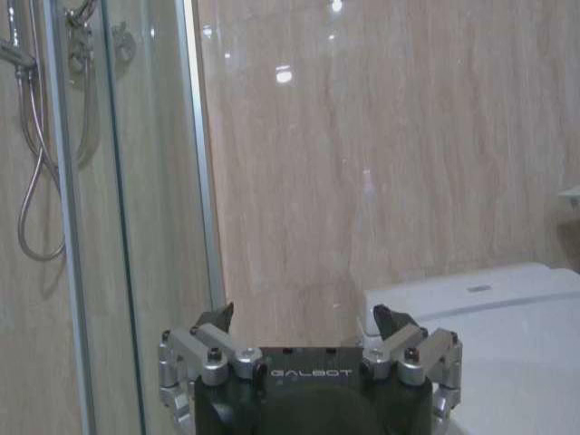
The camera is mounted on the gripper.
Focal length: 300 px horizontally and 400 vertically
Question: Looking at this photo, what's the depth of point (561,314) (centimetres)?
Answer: About 47.7 centimeters.

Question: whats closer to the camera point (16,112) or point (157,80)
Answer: Point (157,80).

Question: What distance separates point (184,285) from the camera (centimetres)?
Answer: About 74.4 centimeters.

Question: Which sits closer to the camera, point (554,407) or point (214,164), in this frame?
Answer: Point (554,407).

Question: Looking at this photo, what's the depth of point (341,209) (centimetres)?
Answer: About 82.2 centimeters.

